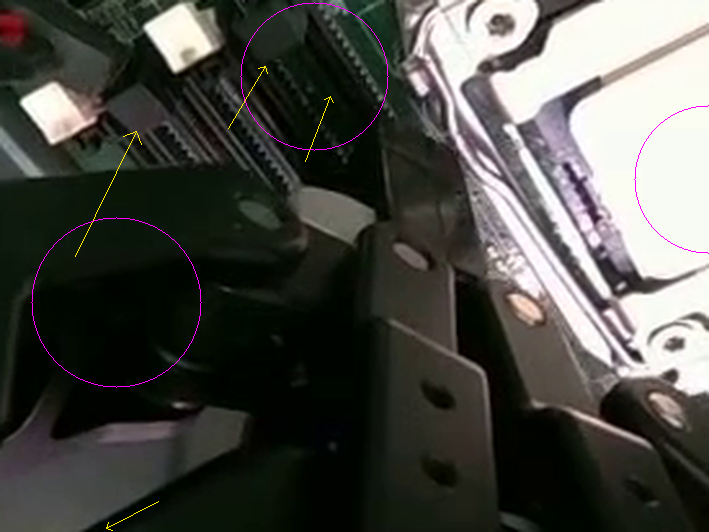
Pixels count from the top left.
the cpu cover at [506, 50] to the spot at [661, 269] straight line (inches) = 2
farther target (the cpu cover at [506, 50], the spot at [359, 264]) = cpu cover at [506, 50]
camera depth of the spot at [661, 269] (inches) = 7
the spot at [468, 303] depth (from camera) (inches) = 5
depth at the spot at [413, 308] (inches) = 4
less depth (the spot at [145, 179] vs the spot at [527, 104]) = spot at [145, 179]
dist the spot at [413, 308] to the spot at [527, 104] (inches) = 2
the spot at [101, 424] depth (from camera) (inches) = 4
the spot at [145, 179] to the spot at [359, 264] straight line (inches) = 1
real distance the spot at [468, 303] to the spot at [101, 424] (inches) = 2
